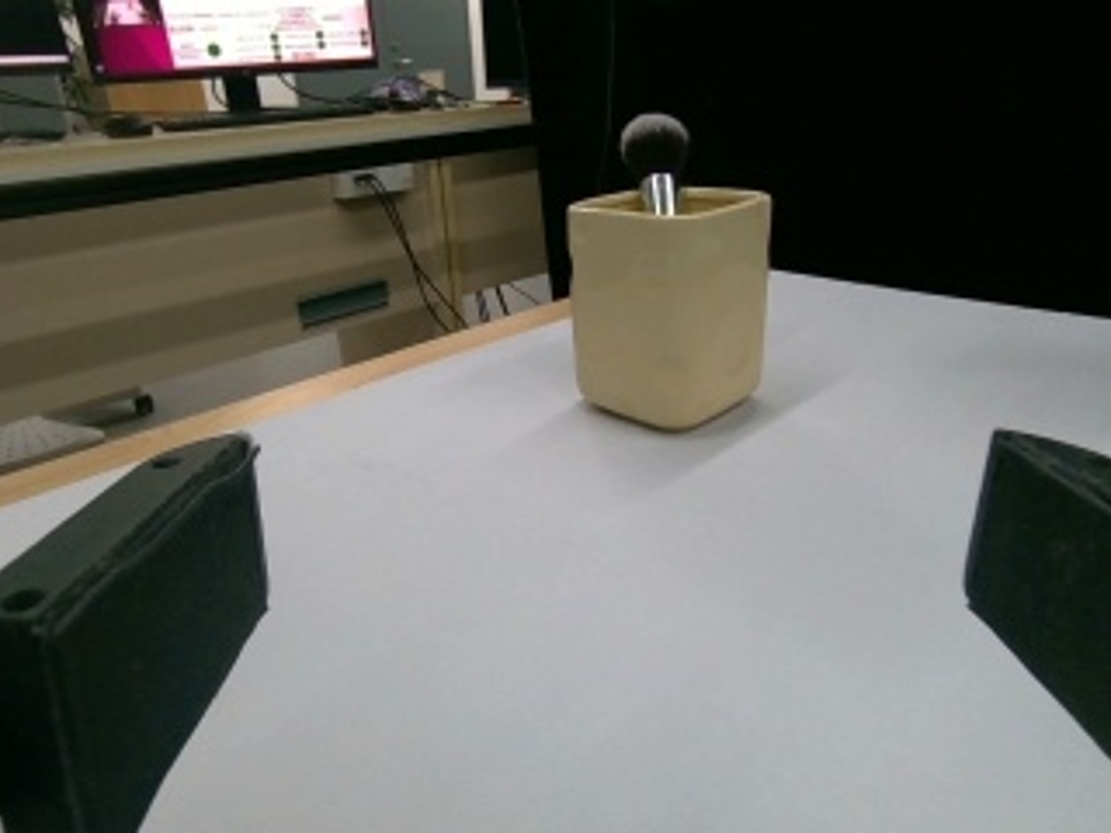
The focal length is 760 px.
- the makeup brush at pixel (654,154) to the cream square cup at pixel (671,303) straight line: 10 cm
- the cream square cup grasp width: 10 cm
